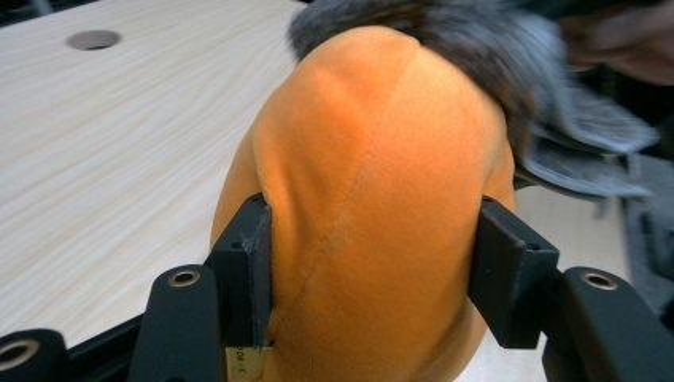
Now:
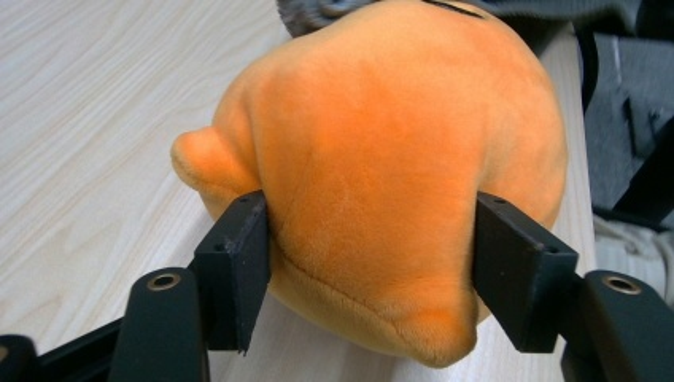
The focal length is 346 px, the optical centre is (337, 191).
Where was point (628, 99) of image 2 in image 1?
[646, 214]
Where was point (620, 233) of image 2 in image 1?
hidden
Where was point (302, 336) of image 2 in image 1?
out of view
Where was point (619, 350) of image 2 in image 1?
on the gripper
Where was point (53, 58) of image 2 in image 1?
[148, 118]
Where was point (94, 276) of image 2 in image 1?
hidden
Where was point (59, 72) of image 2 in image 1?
[151, 132]
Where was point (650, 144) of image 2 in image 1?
[670, 261]
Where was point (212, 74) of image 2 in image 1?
hidden
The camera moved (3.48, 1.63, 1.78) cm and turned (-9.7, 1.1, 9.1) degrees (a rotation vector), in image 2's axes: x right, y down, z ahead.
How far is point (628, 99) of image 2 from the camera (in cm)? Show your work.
Same point in image 1: (646, 214)
Lens distortion: small
Corrected for the turn = (646, 214) rotated by (9.7, -1.1, -9.1) degrees = (634, 107)
Disparity in y = 107 - 99 = 8 px, too small to triangulate
Depth by eye ~ 121.7 cm
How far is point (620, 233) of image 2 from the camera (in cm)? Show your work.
Same point in image 1: hidden, so can't triangulate
Depth by eye ~ 29.4 cm
